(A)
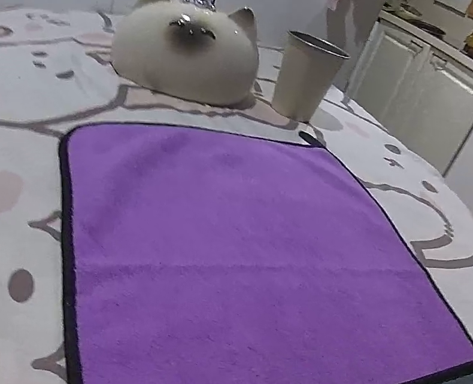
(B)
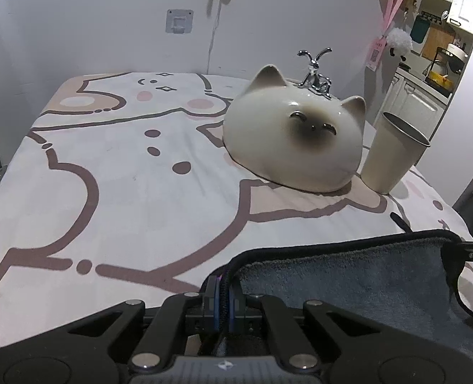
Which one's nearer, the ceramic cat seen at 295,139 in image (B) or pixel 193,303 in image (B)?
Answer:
pixel 193,303 in image (B)
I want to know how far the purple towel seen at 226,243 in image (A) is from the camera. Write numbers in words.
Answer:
two hundred ninety-seven millimetres
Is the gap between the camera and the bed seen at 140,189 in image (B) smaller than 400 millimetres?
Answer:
yep
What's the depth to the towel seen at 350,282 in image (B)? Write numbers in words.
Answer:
one hundred ninety-four millimetres
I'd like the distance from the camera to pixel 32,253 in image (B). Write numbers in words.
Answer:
one hundred sixty-six millimetres
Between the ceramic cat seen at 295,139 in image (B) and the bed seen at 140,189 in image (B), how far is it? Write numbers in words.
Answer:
one hundred sixty-five millimetres
